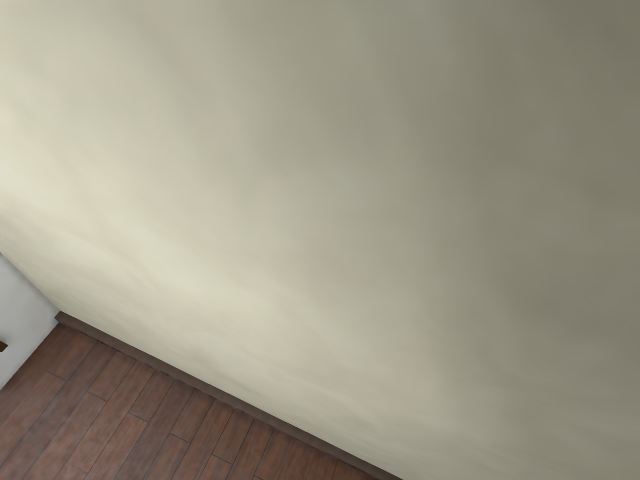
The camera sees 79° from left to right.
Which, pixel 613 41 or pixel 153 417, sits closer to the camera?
pixel 613 41

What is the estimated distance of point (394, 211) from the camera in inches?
20.29

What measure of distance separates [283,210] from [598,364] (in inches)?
21.65

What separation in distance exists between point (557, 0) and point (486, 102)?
9.2 cm

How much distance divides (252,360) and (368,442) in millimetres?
745

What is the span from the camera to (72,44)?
1.667 feet

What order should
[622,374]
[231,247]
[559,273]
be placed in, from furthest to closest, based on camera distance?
[231,247] > [622,374] > [559,273]

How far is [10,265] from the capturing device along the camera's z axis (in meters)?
1.75

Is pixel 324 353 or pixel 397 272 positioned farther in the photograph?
pixel 324 353

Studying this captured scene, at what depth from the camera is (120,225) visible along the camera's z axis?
919mm

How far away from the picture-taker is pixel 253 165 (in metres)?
0.56

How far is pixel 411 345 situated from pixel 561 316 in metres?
0.32

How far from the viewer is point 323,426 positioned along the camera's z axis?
73.75 inches

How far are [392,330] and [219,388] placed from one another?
1724 millimetres

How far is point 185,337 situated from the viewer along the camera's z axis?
1554 mm

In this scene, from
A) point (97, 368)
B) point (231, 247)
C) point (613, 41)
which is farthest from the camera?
point (97, 368)

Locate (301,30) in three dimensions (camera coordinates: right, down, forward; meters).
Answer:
(-0.018, -0.202, 0.371)

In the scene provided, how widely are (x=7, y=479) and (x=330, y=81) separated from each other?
2.53m

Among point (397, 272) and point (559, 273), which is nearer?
point (559, 273)

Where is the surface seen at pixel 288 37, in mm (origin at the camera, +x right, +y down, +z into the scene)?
(-31, -201, 382)

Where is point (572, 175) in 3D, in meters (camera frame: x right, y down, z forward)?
(0.248, -0.063, 0.378)

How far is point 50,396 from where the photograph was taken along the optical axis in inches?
82.81

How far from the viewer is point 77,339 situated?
227.5cm
